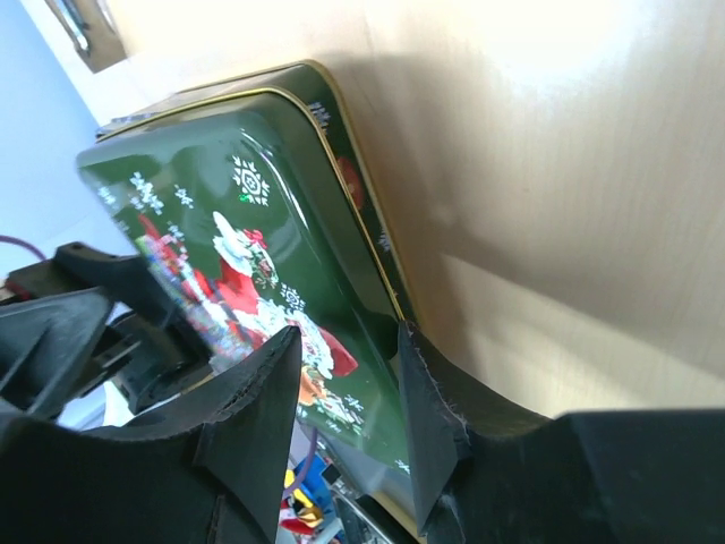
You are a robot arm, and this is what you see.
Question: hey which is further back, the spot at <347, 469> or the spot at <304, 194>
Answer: The spot at <347, 469>

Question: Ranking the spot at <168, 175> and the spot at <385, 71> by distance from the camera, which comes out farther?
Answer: The spot at <168, 175>

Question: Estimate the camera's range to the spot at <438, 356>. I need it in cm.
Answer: About 10.9 cm

